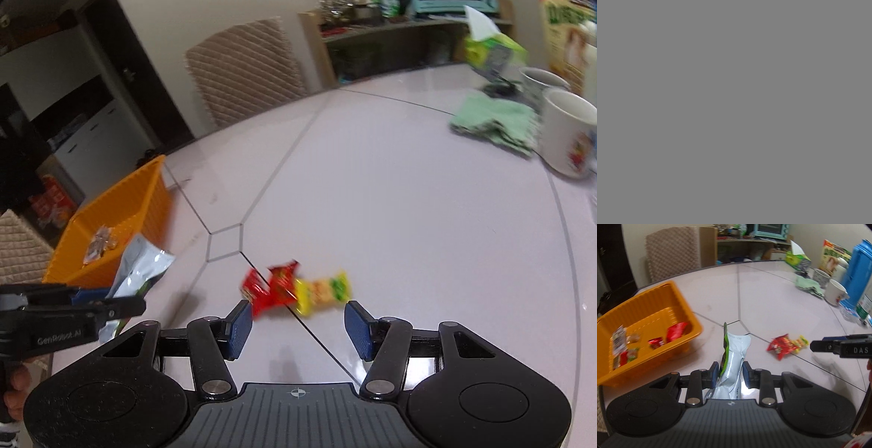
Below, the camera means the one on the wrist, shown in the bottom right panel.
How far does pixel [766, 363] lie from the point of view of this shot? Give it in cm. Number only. 24.0
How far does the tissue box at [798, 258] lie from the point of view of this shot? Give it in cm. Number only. 54.6
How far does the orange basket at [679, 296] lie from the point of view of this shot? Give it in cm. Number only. 25.4
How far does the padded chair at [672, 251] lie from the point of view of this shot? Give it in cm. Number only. 81.3
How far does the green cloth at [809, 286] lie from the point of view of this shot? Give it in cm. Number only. 42.1
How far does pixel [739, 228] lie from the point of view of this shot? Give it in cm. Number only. 96.5
